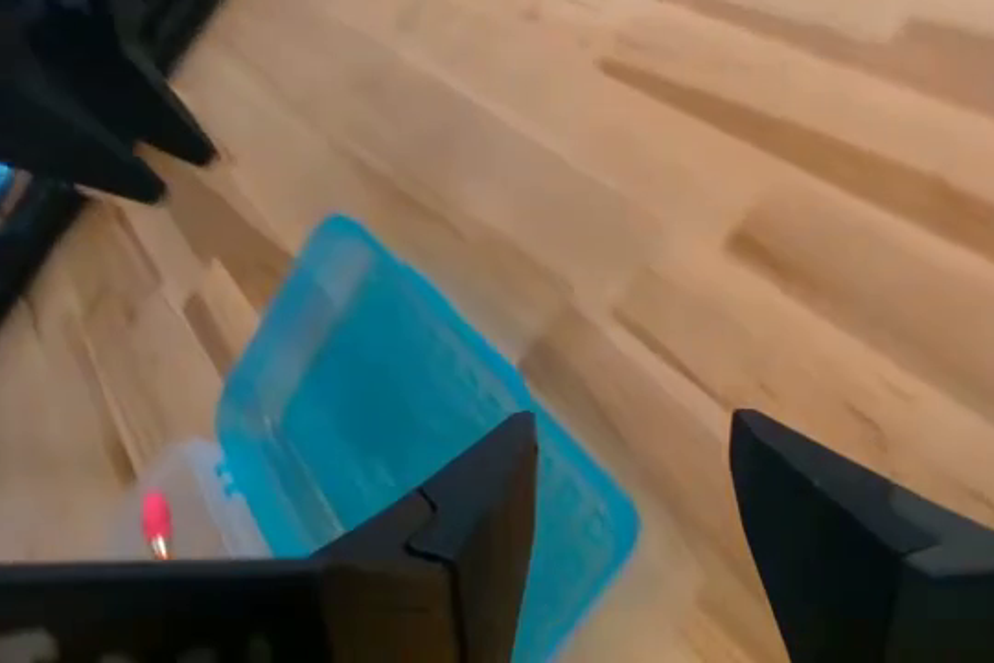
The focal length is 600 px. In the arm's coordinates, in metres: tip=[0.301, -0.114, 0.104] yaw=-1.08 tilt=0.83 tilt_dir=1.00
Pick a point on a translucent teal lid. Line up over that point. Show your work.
Translucent teal lid: at (372, 385)
Where the gripper would land: (778, 486)
Offset right in the image: about -0.191 m
Offset up in the image: about 0.057 m
Image right, in the arm's axes = (cos(yaw), sin(yaw)) = (cos(-1.08), sin(-1.08)) = (0.471, -0.882)
Image up, in the arm's axes = (-sin(yaw), cos(yaw)) = (0.882, 0.471)
Move = offset right * image right + offset up * image up = -0.191 * (0.471, -0.882) + 0.057 * (0.882, 0.471) = (-0.040, 0.195) m
Goal = tip + move = (0.301, -0.114) + (-0.040, 0.195) = (0.261, 0.081) m
Distance to move = sqrt((-0.040)^2 + 0.195^2) = 0.199 m
Lined up before moving (within 0.02 m)? 0.199 >= 0.02, so no
